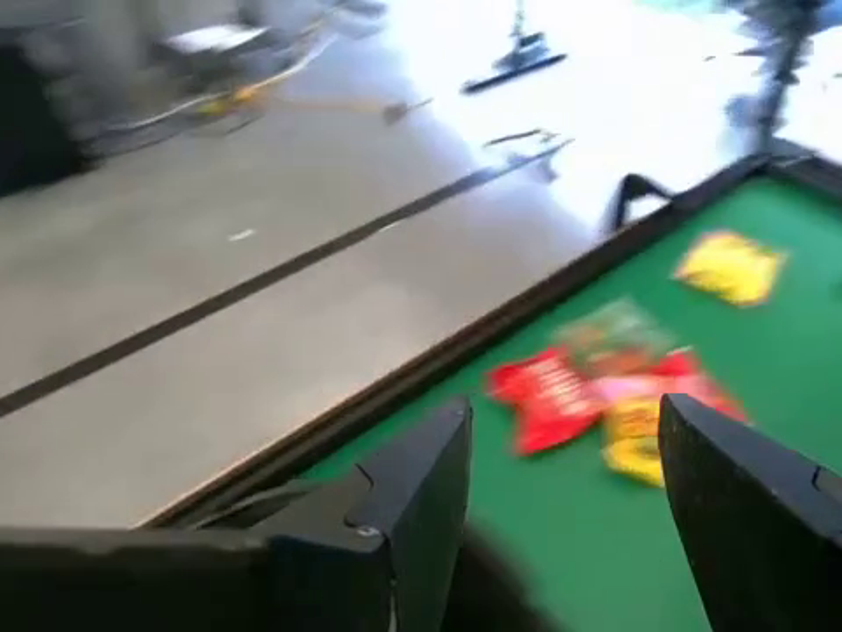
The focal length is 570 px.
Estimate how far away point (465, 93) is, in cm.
278.3
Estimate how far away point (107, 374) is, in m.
1.533
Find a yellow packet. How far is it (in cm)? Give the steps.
Location: (730, 265)
Edge pixels: (691, 248), (772, 285)
Span in the image = sqrt((772 - 691)^2 + (285 - 248)^2) = 89 px
Physical span: about 7.9 cm
Depth = focal length * physical span / span in the image = 570 * 7.9 / 89 = 50.6 cm
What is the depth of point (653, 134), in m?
2.496
